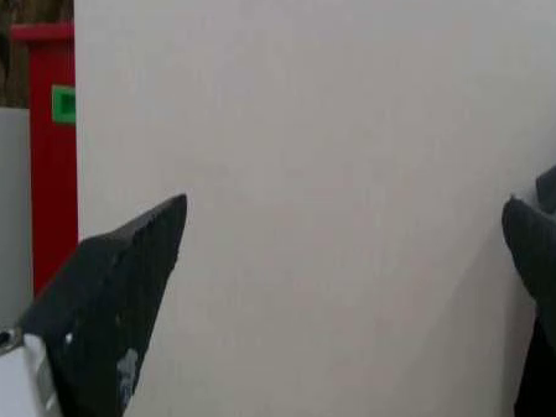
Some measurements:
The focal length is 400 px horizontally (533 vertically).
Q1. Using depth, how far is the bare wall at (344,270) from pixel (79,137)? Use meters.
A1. 0.307

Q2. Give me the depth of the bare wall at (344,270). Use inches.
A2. 16.7

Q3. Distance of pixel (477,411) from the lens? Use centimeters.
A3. 41.8

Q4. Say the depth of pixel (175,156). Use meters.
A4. 0.441

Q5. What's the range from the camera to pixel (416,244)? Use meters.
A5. 0.409

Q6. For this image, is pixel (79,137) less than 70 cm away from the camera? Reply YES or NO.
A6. YES

